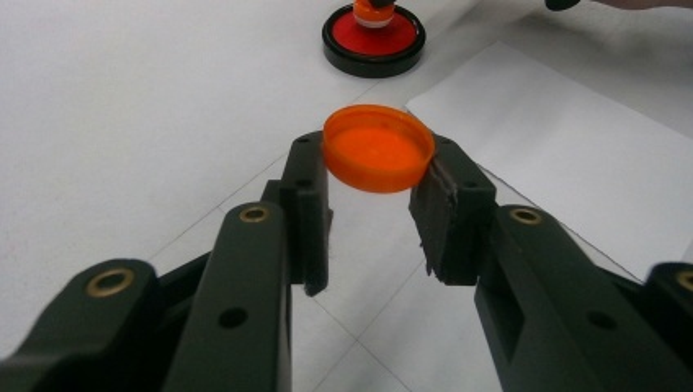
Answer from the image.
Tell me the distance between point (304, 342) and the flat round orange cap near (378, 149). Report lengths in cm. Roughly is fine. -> ~9 cm
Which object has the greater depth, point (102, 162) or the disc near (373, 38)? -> The disc near (373, 38), it's more distant.
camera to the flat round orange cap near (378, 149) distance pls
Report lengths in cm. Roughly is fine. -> It's 10 cm away.
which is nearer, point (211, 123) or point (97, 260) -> Point (97, 260) is closer to the camera.
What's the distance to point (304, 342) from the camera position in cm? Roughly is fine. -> Maybe 14 cm.
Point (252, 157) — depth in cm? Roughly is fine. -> The depth is 19 cm.
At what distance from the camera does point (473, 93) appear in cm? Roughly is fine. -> It's roughly 22 cm from the lens.
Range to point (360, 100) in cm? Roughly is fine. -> Somewhere near 22 cm.
